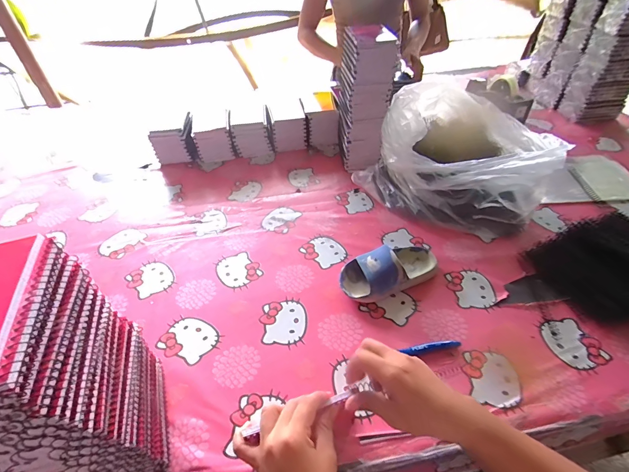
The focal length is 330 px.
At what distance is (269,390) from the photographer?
1.495 ft

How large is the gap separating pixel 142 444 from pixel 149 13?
1890mm

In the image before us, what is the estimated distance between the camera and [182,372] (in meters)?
0.48

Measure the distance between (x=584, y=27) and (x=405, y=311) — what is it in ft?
3.54

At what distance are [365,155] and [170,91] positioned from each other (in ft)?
5.03

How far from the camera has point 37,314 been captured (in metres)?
0.24

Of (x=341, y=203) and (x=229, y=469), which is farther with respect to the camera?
(x=341, y=203)

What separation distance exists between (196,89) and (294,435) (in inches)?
77.44

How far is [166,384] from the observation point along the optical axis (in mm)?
462

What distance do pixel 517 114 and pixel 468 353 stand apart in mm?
764

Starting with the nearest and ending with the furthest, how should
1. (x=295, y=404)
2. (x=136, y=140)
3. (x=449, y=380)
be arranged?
(x=295, y=404), (x=449, y=380), (x=136, y=140)

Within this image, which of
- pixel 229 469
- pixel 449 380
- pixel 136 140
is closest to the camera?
pixel 229 469

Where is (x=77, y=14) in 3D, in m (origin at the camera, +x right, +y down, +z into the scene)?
(-1.079, -1.007, 1.517)

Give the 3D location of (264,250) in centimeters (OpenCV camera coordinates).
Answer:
(-9.6, 2.8, 64.7)

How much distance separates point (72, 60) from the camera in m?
1.60

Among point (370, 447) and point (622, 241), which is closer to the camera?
point (370, 447)

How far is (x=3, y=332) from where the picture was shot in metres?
0.21

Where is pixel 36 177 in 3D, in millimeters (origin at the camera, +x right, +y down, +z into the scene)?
(-716, -152, 860)

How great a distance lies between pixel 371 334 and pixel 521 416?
8.20 inches

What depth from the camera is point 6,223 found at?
0.73m

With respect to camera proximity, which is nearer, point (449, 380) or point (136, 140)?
point (449, 380)

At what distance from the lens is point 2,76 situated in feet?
5.40

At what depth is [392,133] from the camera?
67.9 cm
